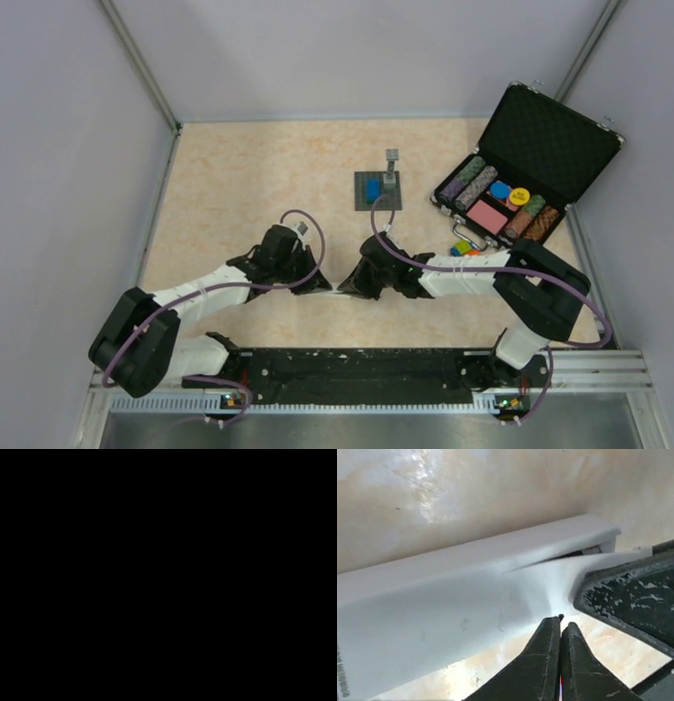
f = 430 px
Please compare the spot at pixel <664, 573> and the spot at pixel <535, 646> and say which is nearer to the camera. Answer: The spot at pixel <535, 646>.
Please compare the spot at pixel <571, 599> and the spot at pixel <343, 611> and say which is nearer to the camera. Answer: The spot at pixel <343, 611>.
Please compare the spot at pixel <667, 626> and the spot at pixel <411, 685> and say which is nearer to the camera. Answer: The spot at pixel <667, 626>.
